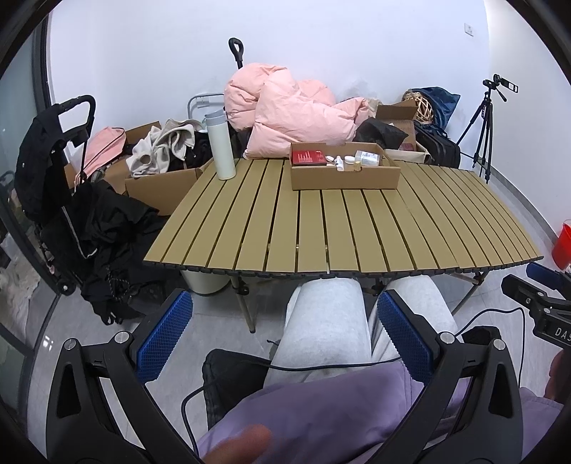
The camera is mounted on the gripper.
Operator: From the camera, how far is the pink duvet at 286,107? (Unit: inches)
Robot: Approx. 26.2 inches
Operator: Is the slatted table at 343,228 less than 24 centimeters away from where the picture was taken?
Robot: Nope
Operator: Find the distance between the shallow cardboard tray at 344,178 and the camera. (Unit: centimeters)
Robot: Approx. 55.2 centimeters
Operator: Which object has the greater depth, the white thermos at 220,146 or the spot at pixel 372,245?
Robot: The white thermos at 220,146
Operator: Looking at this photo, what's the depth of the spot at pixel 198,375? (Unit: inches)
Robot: Approx. 24.6 inches
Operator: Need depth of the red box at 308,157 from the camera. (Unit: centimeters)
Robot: Approx. 66.7 centimeters
